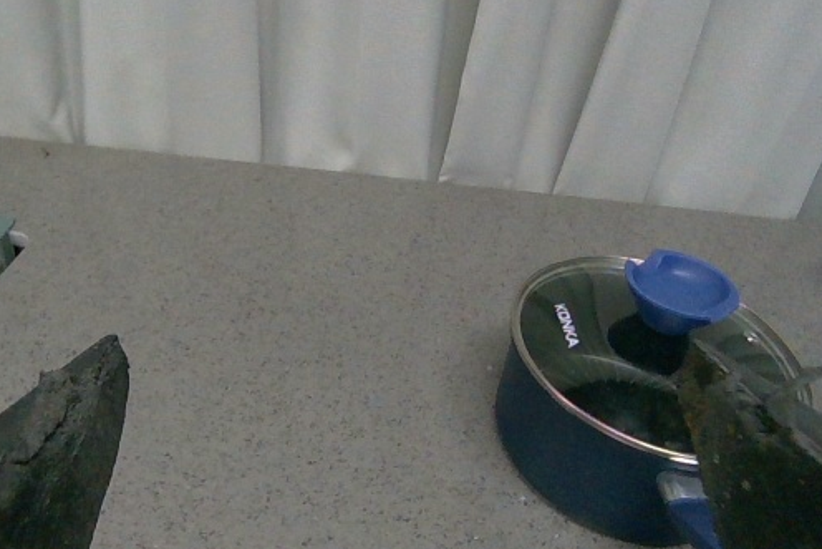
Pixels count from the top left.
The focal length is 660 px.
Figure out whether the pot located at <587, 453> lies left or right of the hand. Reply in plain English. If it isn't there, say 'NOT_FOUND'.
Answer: That's right.
